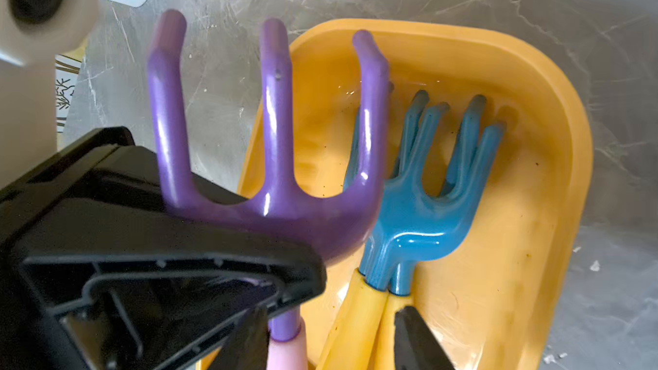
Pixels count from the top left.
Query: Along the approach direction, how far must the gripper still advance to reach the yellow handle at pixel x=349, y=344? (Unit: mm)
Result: Measured along the approach axis, the fingertips are short of the yellow handle at pixel x=349, y=344 by 57 mm.
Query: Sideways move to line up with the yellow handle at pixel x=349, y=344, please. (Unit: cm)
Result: For the fingers to line up with the yellow handle at pixel x=349, y=344, the hand should shift 1.4 cm right.
